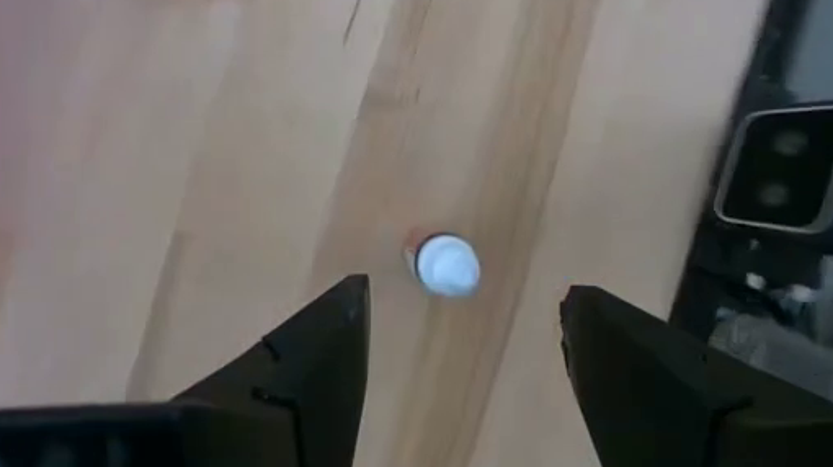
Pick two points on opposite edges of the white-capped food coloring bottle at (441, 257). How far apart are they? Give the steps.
Physical size: about 2.0 cm
Edge pixels: (441, 232), (441, 296)
Size in the image = 296 - 232 = 64 px
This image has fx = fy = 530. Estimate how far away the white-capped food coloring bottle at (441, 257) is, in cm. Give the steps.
Distance from the camera = focal length * physical size / size in the image = 530 * 2.0 / 64 = 16.6 cm
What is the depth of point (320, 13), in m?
0.178
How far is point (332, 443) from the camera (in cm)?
7.5
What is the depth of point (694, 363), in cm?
7.0
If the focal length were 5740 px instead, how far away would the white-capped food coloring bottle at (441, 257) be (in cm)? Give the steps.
Distance from the camera = focal length * physical size / size in the image = 5740 * 2.0 / 64 = 179.4 cm
